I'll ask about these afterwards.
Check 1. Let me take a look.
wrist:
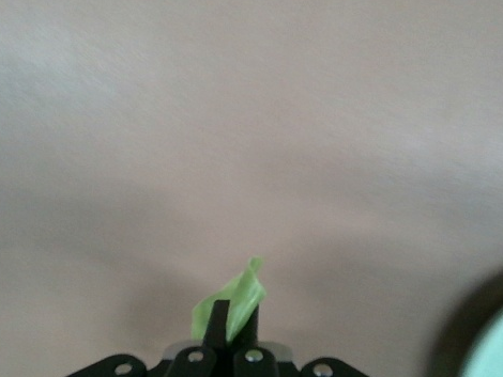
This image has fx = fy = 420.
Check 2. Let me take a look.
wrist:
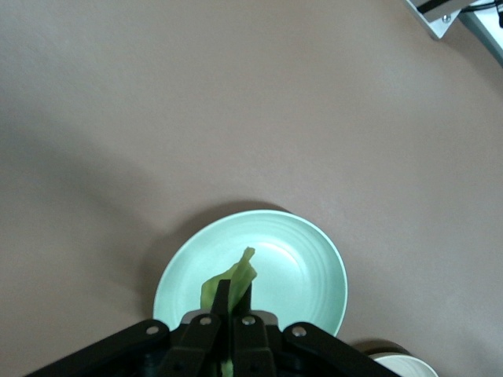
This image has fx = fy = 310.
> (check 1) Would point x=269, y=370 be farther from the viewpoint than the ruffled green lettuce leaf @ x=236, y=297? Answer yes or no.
no
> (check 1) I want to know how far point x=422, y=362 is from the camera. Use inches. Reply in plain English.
Somewhere near 11.2 inches.
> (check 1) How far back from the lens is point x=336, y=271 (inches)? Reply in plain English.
10.8 inches.
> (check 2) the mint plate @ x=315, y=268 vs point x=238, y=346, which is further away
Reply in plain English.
Probably the mint plate @ x=315, y=268.
